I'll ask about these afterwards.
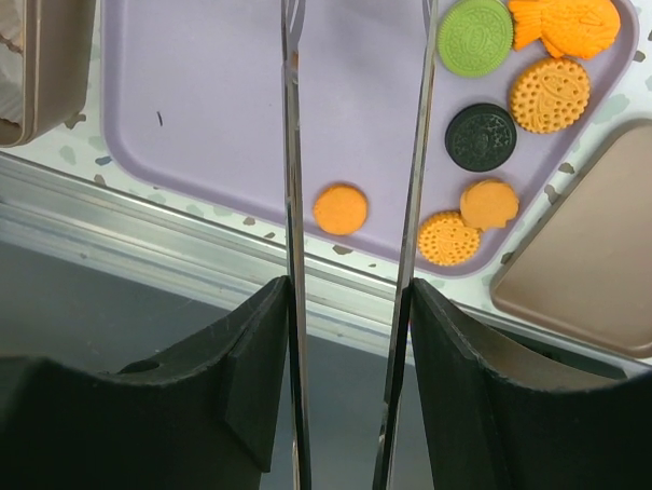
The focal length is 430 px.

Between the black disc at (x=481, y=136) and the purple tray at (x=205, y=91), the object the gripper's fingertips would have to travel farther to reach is the purple tray.
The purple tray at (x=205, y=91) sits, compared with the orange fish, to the left in the photo.
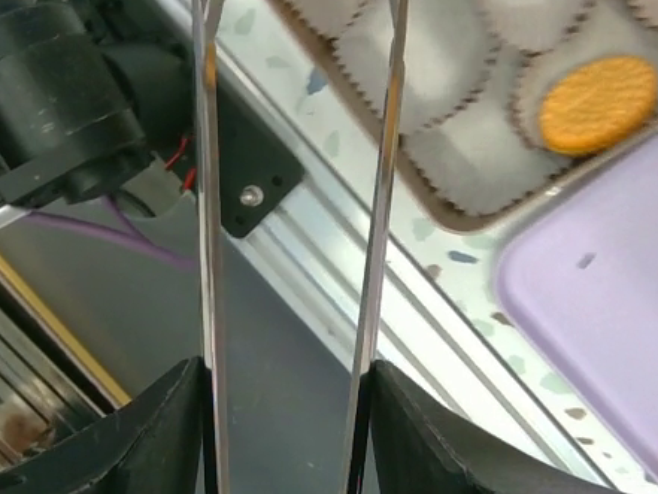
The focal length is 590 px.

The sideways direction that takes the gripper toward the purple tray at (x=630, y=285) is right.
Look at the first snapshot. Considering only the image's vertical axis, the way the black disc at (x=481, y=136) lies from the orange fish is down.
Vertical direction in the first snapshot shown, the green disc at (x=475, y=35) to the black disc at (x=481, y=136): down.
